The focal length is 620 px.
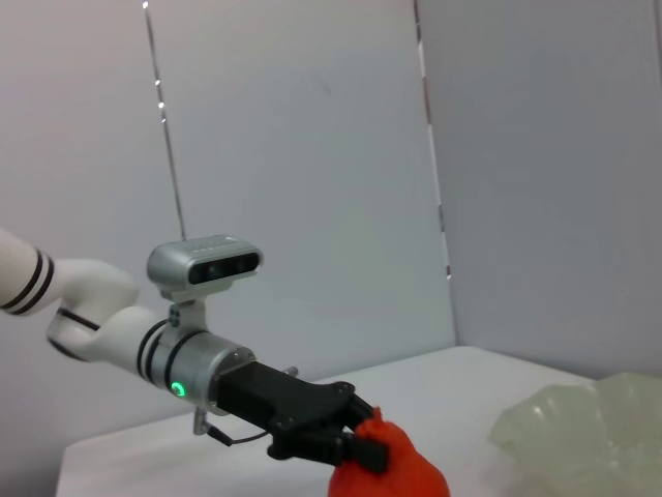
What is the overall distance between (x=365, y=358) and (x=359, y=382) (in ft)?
0.263

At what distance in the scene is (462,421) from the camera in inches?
26.72

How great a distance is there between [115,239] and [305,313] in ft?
0.932

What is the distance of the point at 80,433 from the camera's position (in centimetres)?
80.8

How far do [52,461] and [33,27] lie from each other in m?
0.538

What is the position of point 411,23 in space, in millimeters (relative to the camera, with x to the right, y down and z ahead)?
(113, -350, 972)

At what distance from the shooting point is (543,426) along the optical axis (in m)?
0.532

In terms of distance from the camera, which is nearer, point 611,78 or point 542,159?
point 611,78

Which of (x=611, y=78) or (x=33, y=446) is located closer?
(x=611, y=78)

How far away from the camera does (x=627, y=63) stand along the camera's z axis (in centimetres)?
66.9

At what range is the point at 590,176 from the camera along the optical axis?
73.7cm

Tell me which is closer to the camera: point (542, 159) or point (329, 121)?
point (542, 159)

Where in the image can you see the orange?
(388, 471)

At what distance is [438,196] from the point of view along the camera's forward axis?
1002 mm

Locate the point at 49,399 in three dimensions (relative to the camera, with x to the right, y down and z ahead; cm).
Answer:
(-36.2, 18.7, 79.4)

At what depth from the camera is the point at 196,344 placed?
1.618 feet

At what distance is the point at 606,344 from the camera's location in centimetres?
75.6

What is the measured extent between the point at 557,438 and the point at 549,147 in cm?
39.0
